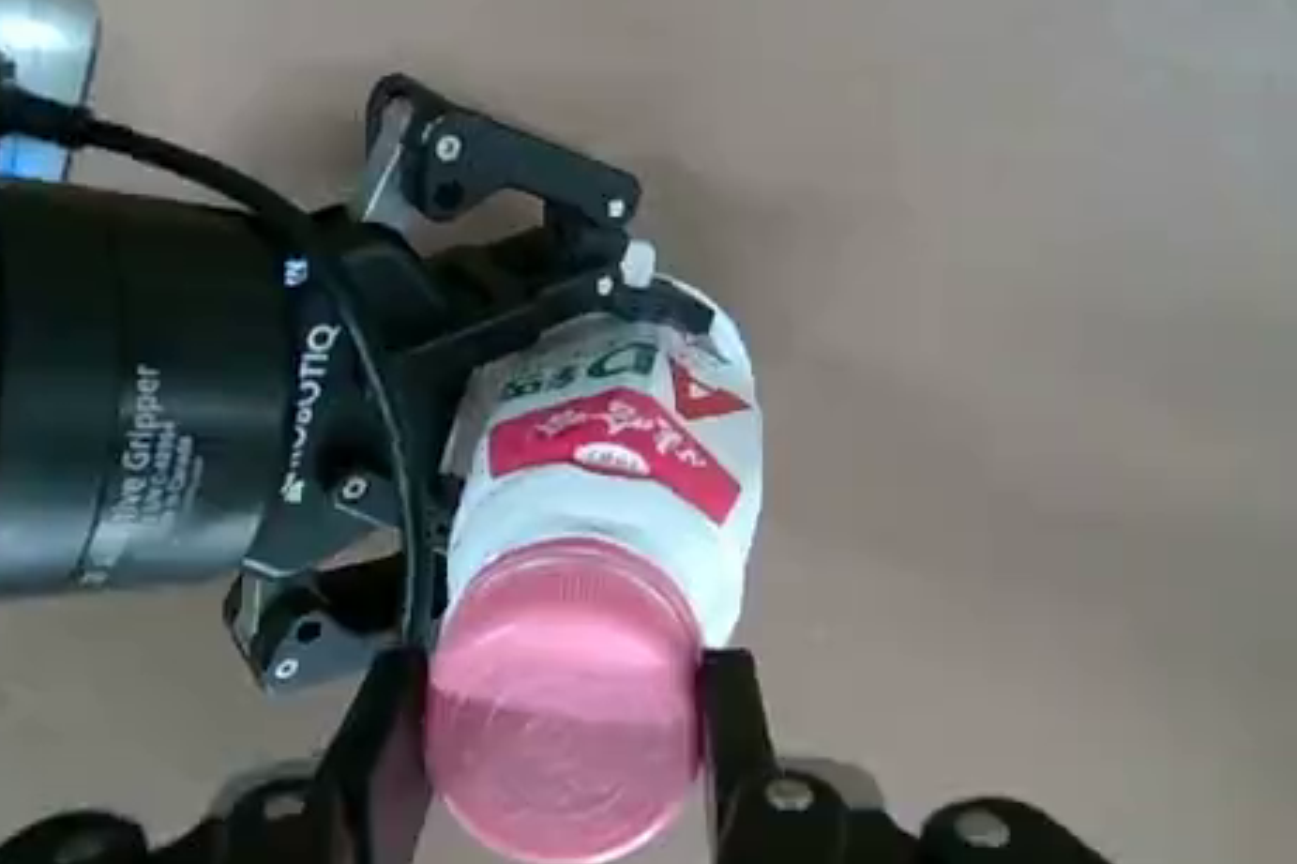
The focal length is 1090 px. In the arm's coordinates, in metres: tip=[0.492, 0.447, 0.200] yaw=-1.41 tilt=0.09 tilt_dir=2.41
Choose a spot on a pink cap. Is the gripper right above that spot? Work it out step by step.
Pink cap: at (561, 707)
Spot straight below the gripper: (571, 693)
Error right in the image ≈ -0.001 m
Error up in the image ≈ 0.003 m
Image right, in the arm's axes = (cos(yaw), sin(yaw)) = (cos(-1.41), sin(-1.41)) = (0.160, -0.987)
Image up, in the arm's axes = (-sin(yaw), cos(yaw)) = (0.987, 0.160)
Move = error right * image right + error up * image up = -0.001 * (0.160, -0.987) + 0.003 * (0.987, 0.160) = (0.003, 0.001) m
Target = tip + move = (0.492, 0.447) + (0.003, 0.001) = (0.495, 0.448) m
Distance to move = sqrt(0.003^2 + 0.001^2) = 0.003 m
Lined up (within 0.02 m)? 0.003 < 0.02, so yes
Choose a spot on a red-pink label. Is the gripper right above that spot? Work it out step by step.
Red-pink label: at (617, 432)
Spot straight below the gripper: (571, 693)
Error right in the image ≈ 0.002 m
Error up in the image ≈ 0.027 m
Image right, in the arm's axes = (cos(yaw), sin(yaw)) = (cos(-1.41), sin(-1.41)) = (0.160, -0.987)
Image up, in the arm's axes = (-sin(yaw), cos(yaw)) = (0.987, 0.160)
Move = error right * image right + error up * image up = 0.002 * (0.160, -0.987) + 0.027 * (0.987, 0.160) = (0.027, 0.002) m
Target = tip + move = (0.492, 0.447) + (0.027, 0.002) = (0.519, 0.449) m
Distance to move = sqrt(0.027^2 + 0.002^2) = 0.027 m
Lined up (within 0.02 m)? 0.027 >= 0.02, so no
